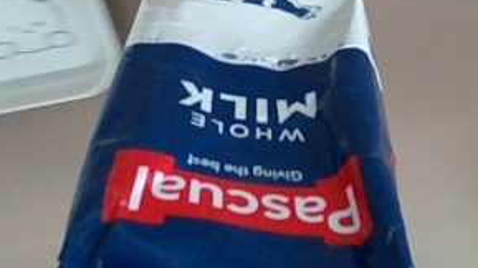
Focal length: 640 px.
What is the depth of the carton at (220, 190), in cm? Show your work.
Physical span ≈ 6.6 cm
Opposite edges: (76, 190), (396, 190)
Apparent span = 396 − 76 = 320 px
Depth = focal length × physical span / apparent span = 640 × 6.6 / 320 = 13.2 cm
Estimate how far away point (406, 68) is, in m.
0.462
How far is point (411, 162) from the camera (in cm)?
50.7
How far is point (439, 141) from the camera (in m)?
0.498
